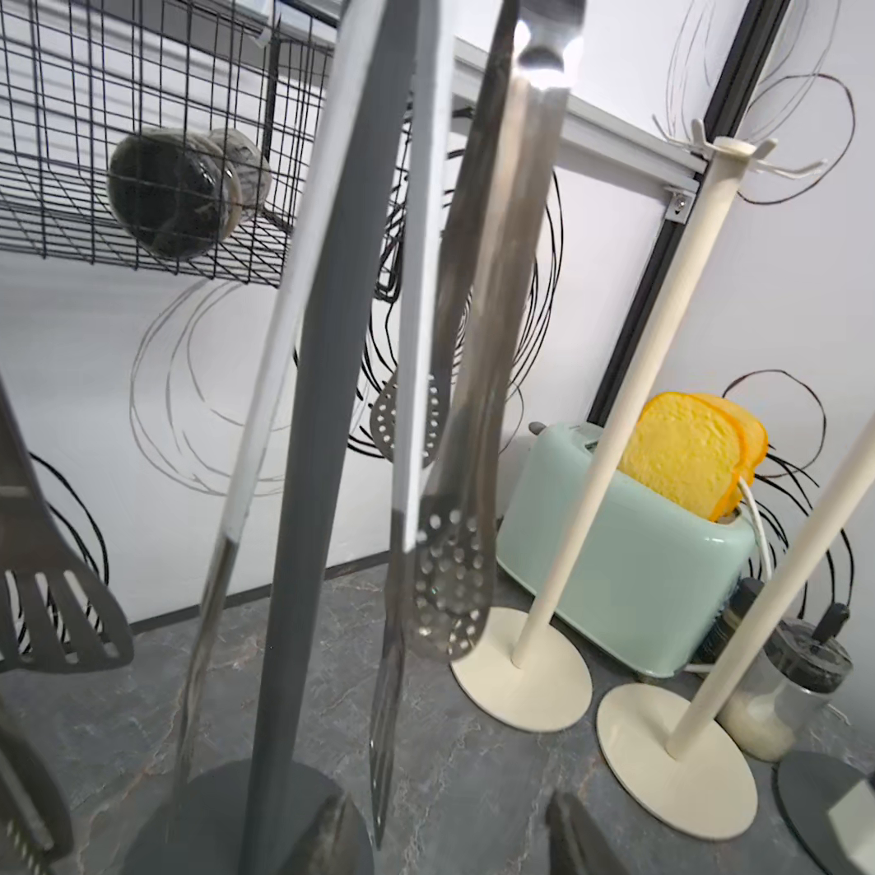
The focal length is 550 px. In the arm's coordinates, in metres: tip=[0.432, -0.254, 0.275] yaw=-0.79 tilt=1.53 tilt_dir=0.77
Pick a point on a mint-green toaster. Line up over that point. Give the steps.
Mint-green toaster: at (658, 570)
Going straight down, the gripper lands: below the picture
Error right in the picture ≈ 0.235 m
Error up in the picture ≈ 0.343 m
Picture right, in the arm's axes = (cos(yaw), sin(yaw)) = (cos(-0.79), sin(-0.79)) = (0.704, -0.710)
Picture up, in the arm's axes = (-sin(yaw), cos(yaw)) = (0.710, 0.704)
Move = error right * picture right + error up * picture up = 0.235 * (0.704, -0.710) + 0.343 * (0.710, 0.704) = (0.409, 0.075) m
Goal = tip + move = (0.432, -0.254) + (0.409, 0.075) = (0.841, -0.179) m
Distance to move = sqrt(0.409^2 + 0.075^2) = 0.416 m
Already lined up (within 0.02 m)? 0.416 >= 0.02, so no
